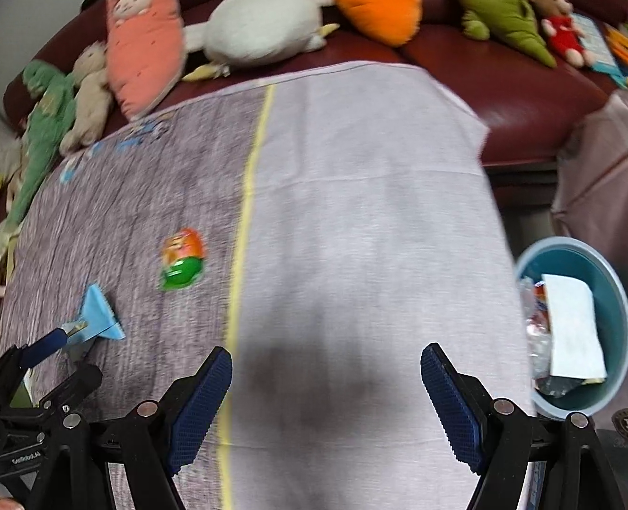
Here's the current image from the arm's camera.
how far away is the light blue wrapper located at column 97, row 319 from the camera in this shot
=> Approximately 0.243 m.
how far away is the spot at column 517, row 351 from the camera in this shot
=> Approximately 0.190 m.
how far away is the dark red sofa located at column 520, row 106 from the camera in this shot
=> Approximately 0.414 m.
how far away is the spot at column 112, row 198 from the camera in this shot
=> Approximately 0.377 m.
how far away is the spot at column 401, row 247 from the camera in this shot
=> Approximately 0.250 m.
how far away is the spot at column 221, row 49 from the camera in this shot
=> Approximately 0.461 m.
